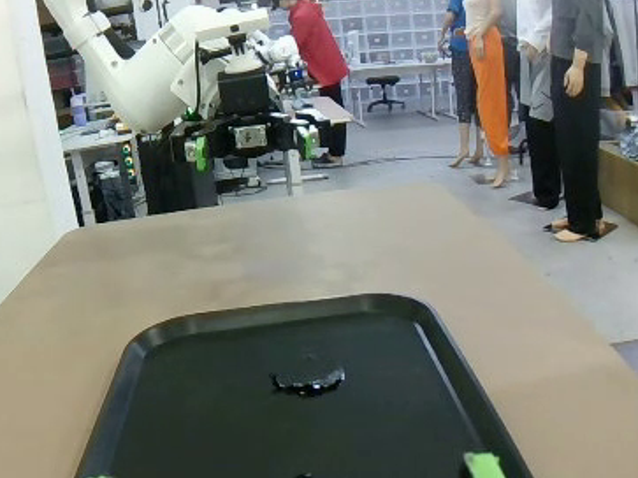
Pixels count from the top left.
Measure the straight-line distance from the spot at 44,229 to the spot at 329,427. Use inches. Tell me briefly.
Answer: About 66.5 inches apart.
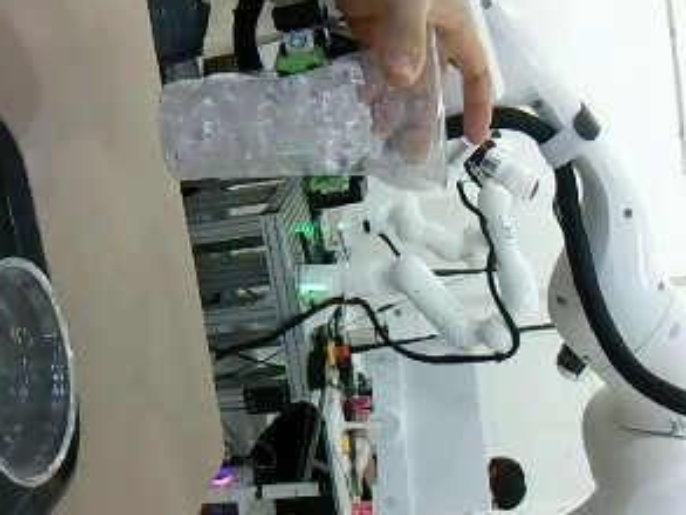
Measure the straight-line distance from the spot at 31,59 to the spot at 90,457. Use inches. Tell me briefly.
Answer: About 12.3 inches apart.
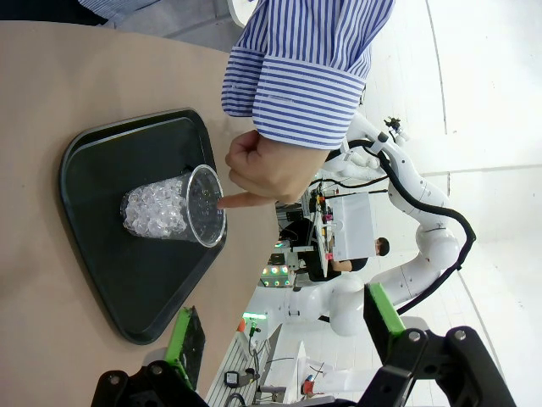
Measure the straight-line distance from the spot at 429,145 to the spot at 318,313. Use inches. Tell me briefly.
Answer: About 154.1 inches apart.
